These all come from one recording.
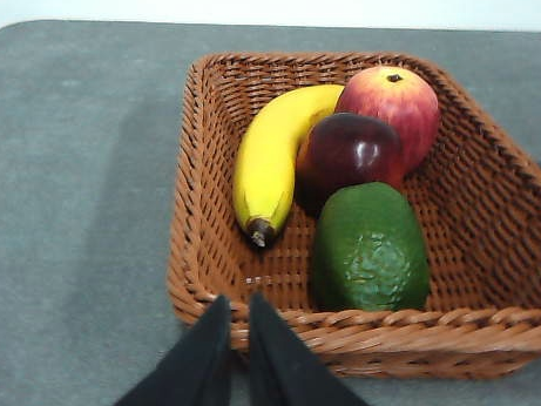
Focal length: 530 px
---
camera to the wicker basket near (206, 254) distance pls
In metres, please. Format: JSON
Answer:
{"estimate_m": 0.238}
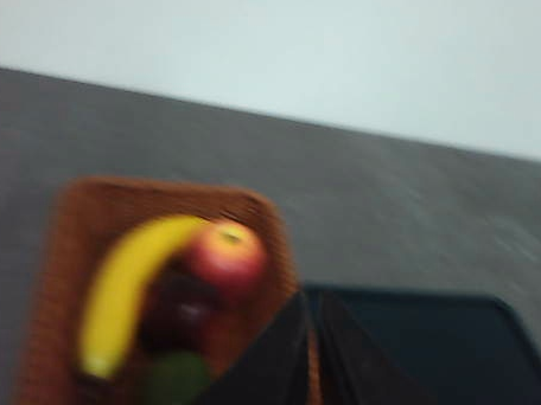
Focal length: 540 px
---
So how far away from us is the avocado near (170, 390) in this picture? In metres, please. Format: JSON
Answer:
{"estimate_m": 0.361}
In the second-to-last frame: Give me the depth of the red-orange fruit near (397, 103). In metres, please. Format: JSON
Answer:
{"estimate_m": 0.338}
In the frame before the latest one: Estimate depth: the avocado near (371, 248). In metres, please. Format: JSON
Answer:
{"estimate_m": 0.240}
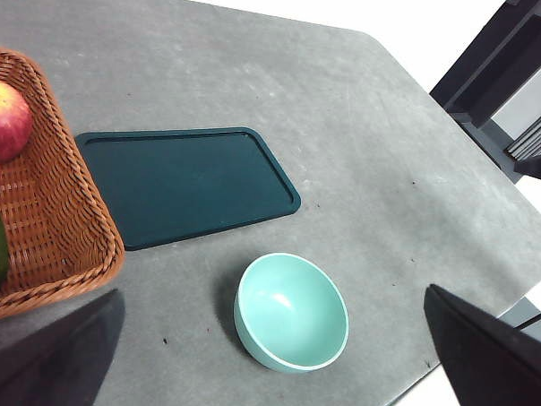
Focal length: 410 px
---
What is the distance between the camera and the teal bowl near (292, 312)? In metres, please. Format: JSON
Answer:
{"estimate_m": 0.446}
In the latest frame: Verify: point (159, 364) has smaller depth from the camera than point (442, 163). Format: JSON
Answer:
{"estimate": true}
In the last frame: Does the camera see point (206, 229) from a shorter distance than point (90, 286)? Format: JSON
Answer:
{"estimate": false}
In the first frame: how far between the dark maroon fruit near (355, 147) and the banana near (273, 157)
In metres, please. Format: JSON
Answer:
{"estimate_m": 0.050}
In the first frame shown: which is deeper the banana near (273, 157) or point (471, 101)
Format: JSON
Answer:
{"estimate": "point (471, 101)"}
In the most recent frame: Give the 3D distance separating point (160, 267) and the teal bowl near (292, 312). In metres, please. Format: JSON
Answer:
{"estimate_m": 0.150}
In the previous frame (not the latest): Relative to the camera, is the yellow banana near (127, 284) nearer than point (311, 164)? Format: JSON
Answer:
{"estimate": true}
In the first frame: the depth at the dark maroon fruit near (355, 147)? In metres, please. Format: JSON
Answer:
{"estimate_m": 0.304}
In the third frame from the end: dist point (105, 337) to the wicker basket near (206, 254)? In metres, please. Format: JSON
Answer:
{"estimate_m": 0.071}
